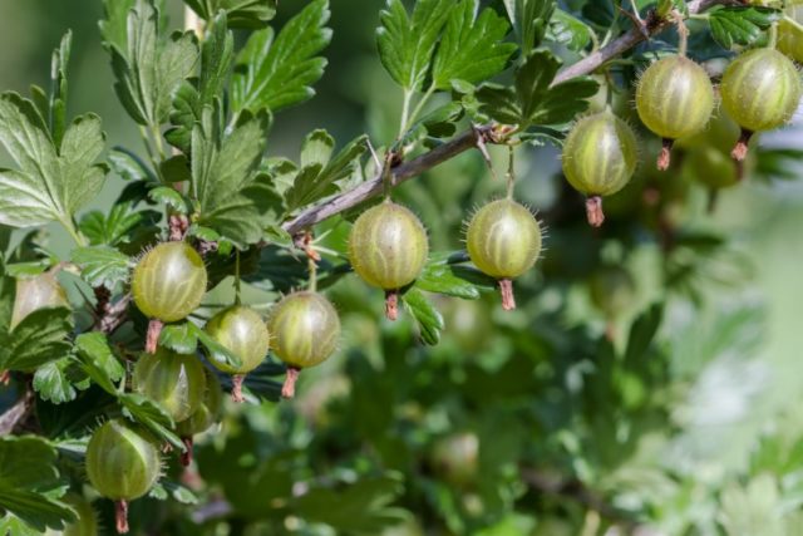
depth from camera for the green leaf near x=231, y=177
Looks like 28.9 centimetres.
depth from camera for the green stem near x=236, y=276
Looks like 30.9 centimetres.
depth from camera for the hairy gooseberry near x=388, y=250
Looks like 30.9 centimetres.
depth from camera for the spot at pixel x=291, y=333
Looks like 31.3 centimetres.
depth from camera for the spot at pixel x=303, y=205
Looks like 30.7 centimetres.
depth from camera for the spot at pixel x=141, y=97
Looks like 31.7 centimetres.
